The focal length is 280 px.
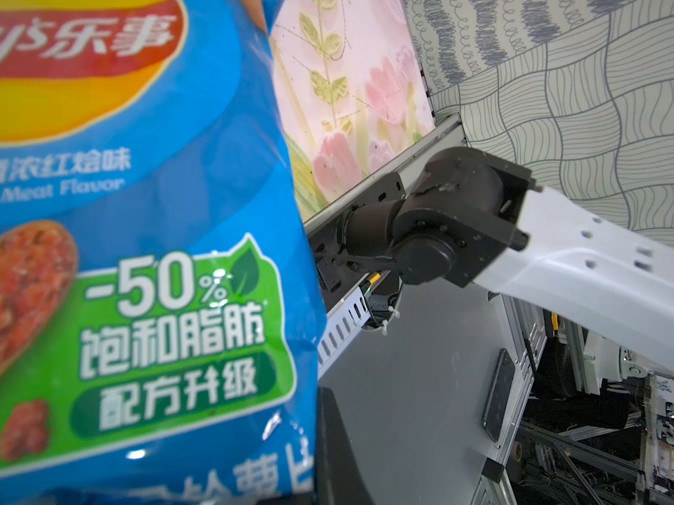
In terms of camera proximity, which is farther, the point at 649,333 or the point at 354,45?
the point at 354,45

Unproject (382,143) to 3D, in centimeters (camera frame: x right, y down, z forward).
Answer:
(5.4, -12.7, 35.5)

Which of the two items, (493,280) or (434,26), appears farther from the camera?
(434,26)

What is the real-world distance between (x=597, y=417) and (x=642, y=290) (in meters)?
1.688

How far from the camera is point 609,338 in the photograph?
0.578ft

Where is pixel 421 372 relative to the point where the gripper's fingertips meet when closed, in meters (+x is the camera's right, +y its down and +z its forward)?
(0.118, 0.101, 0.299)

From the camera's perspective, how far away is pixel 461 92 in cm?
46.1

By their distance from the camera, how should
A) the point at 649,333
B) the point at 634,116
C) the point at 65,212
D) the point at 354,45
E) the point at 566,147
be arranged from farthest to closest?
1. the point at 566,147
2. the point at 634,116
3. the point at 354,45
4. the point at 649,333
5. the point at 65,212

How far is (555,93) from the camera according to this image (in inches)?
15.56

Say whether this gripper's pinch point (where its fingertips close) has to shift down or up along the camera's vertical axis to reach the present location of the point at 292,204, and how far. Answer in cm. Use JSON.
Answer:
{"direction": "up", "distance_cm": 6.1}

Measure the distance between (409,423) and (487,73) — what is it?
0.469 meters

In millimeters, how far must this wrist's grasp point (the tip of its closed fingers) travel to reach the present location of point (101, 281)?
72

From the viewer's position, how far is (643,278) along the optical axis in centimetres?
16.5

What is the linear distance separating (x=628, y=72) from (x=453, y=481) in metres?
0.546

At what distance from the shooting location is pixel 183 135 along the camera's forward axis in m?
0.069

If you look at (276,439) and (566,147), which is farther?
(566,147)

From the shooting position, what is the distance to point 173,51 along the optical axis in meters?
0.076

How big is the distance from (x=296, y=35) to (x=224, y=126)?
252mm

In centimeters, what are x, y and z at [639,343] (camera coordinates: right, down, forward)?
(16.2, 4.6, 17.0)

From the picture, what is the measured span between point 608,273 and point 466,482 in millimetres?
462

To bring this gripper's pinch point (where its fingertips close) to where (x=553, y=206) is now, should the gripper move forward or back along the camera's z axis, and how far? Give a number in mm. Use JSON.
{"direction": "forward", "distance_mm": 88}

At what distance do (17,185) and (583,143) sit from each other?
0.541 metres

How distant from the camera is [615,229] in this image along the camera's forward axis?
184mm

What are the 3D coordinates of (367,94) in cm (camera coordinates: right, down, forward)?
(3.4, -17.5, 33.6)

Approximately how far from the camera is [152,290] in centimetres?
5.8

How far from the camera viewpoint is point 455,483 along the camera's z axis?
45.3cm

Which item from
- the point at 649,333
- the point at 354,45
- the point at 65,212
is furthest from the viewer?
the point at 354,45
